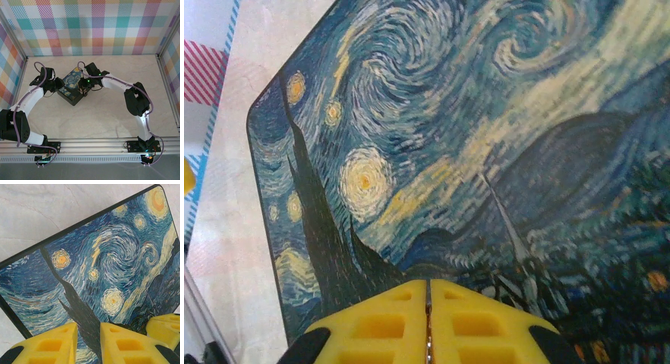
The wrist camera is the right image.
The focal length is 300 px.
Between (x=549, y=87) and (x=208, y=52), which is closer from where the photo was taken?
(x=549, y=87)

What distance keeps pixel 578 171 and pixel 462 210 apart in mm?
38

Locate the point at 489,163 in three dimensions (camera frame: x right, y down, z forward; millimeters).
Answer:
(21, -6, 96)

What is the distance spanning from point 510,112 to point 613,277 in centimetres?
5.3

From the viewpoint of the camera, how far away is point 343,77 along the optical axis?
13.9cm

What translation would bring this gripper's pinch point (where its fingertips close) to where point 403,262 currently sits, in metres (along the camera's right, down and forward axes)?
(-0.009, -0.005, 0.022)

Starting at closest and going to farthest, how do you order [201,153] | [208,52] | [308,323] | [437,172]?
[437,172], [308,323], [208,52], [201,153]

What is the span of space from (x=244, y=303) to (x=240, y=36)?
34.9cm

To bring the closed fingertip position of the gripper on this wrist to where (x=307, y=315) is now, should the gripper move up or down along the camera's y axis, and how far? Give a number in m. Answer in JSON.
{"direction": "down", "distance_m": 0.032}

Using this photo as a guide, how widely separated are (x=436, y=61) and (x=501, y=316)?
8.6 centimetres

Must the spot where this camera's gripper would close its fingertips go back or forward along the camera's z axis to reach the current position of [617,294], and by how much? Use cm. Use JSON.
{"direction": "back", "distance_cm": 1.8}

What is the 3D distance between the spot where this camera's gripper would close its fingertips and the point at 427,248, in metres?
0.019

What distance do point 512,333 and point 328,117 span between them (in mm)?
123

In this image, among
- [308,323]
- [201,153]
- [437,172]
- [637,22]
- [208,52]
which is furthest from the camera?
[201,153]

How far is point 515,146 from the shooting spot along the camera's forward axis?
0.297 ft

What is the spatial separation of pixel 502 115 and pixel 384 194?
0.184 ft

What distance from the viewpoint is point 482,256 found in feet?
0.315

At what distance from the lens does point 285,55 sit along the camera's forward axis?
326 mm

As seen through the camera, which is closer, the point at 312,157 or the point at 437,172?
the point at 437,172

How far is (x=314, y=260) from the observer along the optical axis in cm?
14.7

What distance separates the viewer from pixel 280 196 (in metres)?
0.168

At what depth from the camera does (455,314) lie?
6.9 cm

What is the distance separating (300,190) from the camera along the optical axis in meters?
0.156

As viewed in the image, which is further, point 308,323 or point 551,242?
point 308,323

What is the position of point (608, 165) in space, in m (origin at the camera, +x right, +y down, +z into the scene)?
(0.047, -0.004, 0.076)

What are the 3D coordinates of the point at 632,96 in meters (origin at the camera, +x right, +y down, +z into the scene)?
(0.052, -0.022, 0.073)

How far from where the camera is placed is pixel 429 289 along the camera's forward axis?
8.2 centimetres
